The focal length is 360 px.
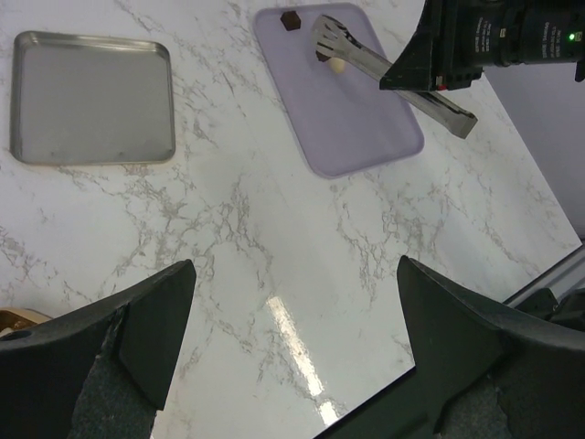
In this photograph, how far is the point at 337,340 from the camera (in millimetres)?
482

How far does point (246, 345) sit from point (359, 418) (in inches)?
6.93

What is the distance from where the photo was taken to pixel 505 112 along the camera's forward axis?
0.707 metres

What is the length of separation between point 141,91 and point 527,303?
678mm

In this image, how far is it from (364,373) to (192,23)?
22.48 inches

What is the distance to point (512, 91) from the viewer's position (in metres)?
0.730

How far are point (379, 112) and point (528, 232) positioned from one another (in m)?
0.349

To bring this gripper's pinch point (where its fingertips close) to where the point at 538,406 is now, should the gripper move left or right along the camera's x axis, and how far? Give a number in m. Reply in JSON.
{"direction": "right", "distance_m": 0.045}

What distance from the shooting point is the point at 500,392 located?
73 millimetres

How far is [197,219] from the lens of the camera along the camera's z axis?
1.535 ft

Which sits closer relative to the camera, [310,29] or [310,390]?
[310,390]

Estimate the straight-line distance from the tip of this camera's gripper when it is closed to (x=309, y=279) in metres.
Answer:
0.349

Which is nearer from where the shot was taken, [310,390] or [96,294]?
[96,294]

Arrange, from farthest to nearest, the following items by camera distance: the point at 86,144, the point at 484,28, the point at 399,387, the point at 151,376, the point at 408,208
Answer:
the point at 408,208 > the point at 399,387 > the point at 86,144 > the point at 484,28 > the point at 151,376

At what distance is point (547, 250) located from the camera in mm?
644

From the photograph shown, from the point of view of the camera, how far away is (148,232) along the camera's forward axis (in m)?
0.445

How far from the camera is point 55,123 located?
1.459 feet

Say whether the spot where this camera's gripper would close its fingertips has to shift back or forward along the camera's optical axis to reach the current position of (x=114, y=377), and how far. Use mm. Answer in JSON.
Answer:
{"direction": "back", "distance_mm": 65}

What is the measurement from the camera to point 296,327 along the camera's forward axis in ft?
1.542

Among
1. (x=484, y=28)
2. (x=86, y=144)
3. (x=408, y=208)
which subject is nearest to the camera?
(x=484, y=28)

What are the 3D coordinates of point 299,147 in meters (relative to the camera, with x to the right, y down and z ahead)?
(0.002, -0.111, 0.542)

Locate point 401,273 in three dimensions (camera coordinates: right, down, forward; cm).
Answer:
(4.1, 2.1, 14.1)

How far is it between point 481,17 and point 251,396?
1.560 ft

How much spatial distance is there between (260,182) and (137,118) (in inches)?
7.27

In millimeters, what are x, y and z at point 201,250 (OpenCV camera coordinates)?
(-123, 37, 459)

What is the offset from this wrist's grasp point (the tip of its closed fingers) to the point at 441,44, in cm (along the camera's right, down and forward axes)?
(14.9, -20.0, 21.4)

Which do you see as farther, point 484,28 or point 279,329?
point 279,329
